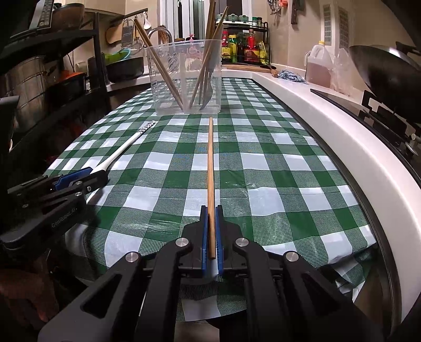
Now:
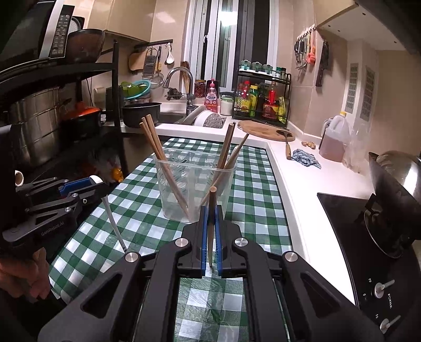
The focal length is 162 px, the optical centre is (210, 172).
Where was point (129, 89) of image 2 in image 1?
[109, 57]
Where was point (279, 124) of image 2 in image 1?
[262, 65]
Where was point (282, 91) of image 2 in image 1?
[260, 38]
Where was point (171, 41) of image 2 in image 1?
[146, 10]
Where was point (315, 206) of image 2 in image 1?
[312, 94]
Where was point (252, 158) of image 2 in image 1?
[240, 84]
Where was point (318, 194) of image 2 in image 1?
[313, 90]
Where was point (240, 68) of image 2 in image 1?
[216, 21]
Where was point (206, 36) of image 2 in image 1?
[179, 1]
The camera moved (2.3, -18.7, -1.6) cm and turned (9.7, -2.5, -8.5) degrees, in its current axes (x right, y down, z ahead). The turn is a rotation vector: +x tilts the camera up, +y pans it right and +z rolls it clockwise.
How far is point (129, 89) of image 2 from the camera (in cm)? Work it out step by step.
Match in image 1: (109, 57)
Lens distortion: too large to triangulate
Depth ≈ 100.5 cm
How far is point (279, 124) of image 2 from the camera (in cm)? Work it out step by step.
Match in image 1: (262, 65)
Lens distortion: too large to triangulate
Depth ≈ 103.0 cm
